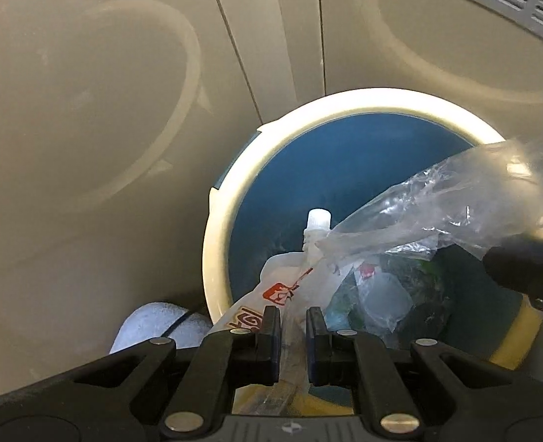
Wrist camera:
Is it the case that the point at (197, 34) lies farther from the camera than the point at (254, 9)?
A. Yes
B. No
B.
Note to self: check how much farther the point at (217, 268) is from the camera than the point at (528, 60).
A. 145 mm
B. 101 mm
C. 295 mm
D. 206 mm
B.
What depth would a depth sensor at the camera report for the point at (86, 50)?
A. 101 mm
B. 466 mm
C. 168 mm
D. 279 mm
C.
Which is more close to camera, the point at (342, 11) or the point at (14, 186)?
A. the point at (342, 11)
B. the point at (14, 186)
B.
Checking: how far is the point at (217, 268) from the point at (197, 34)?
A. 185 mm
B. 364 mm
A.
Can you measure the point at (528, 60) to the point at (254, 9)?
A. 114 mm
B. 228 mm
B.
